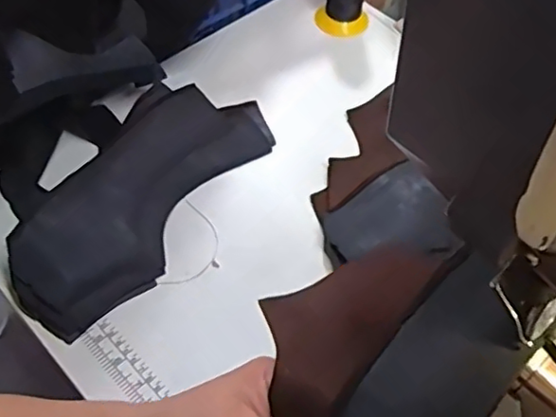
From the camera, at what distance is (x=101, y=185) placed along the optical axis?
535 mm

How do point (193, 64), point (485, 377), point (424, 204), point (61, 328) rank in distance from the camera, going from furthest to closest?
point (193, 64) → point (424, 204) → point (61, 328) → point (485, 377)

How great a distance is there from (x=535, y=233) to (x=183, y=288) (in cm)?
36.7

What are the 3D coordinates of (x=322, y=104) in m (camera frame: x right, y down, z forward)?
(0.047, -0.109, 0.642)

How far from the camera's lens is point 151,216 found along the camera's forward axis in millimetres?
543

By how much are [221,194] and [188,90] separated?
0.118 metres

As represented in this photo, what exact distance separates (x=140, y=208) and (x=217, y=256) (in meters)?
0.081

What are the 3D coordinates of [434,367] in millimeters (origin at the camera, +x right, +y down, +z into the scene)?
(78, 79, 307)

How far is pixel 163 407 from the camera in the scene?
1.127 ft

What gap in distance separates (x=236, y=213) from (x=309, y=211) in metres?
0.067

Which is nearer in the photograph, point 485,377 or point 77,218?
point 485,377

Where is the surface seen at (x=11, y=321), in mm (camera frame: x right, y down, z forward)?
(-533, 227, 1210)

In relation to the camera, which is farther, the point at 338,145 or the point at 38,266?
the point at 338,145

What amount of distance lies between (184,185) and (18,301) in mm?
176

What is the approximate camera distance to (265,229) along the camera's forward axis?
552 millimetres

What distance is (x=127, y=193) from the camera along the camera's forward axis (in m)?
0.543

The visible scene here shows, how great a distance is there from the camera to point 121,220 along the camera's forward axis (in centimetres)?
53.0

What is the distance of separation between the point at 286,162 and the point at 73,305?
9.46 inches

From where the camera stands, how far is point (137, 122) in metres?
0.584

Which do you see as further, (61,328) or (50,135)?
(50,135)

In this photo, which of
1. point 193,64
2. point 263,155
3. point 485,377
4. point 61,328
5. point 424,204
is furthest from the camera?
point 193,64

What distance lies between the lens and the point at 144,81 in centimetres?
62.1

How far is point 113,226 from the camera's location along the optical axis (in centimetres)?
52.3
